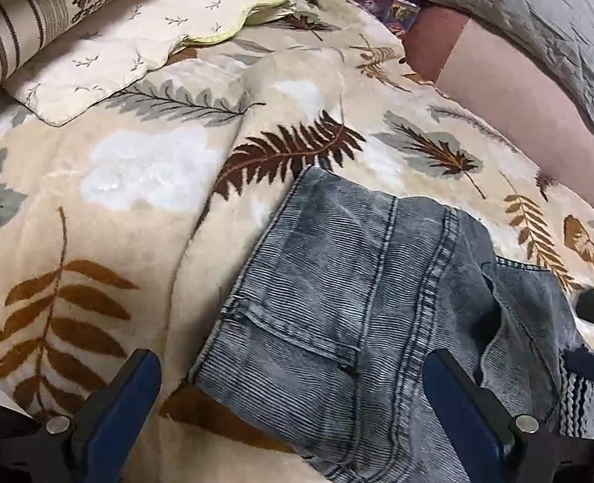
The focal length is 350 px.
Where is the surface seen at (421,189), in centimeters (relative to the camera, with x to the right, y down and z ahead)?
(11.9, -5.0, 31.4)

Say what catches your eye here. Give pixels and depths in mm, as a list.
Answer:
- leaf-print blanket (94, 219): 180 mm
- cream quilted cloth (156, 34): 306 mm

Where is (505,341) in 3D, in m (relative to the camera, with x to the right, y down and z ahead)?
(0.133, 0.062, 0.183)

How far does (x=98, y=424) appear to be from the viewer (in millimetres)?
66

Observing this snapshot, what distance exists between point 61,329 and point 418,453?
0.601ft

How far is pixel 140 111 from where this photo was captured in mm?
251

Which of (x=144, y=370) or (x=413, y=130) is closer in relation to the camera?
(x=144, y=370)

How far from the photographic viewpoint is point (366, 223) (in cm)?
20.3

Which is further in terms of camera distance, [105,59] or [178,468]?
[105,59]

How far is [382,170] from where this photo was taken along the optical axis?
1.022 feet

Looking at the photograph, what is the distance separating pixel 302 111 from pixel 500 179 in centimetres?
31.0

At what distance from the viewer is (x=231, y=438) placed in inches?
5.69

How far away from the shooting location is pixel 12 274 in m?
0.146

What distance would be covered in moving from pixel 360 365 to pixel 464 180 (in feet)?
0.976

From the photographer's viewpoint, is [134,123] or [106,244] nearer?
[106,244]

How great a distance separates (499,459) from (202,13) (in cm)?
48.0

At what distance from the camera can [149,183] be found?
0.682 ft

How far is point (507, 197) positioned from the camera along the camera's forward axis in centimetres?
38.8
